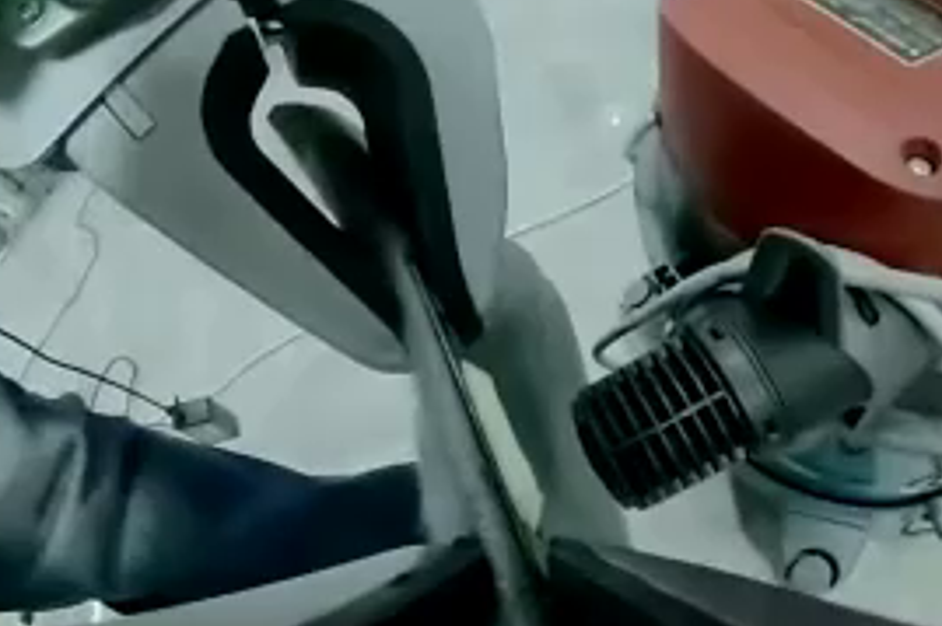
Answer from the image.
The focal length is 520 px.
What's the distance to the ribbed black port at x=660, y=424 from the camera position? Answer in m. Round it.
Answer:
0.16 metres
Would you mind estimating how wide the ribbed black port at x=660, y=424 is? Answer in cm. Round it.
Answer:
5 centimetres
